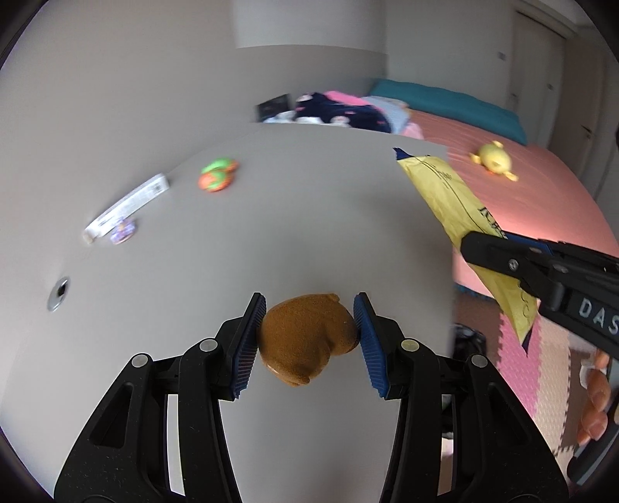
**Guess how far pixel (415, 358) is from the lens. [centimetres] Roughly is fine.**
7 centimetres

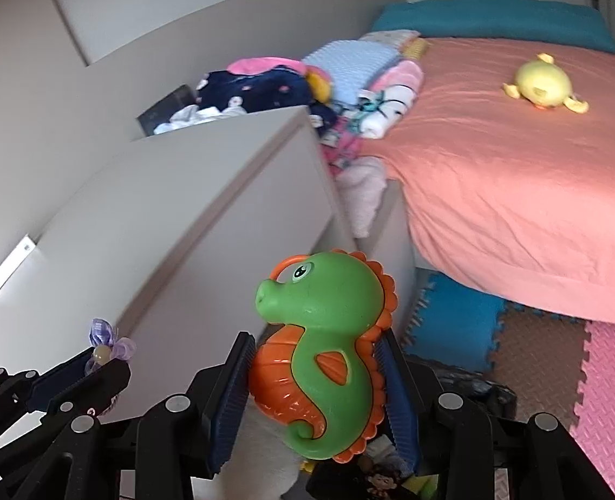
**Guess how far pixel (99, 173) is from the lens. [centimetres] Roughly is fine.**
60 centimetres

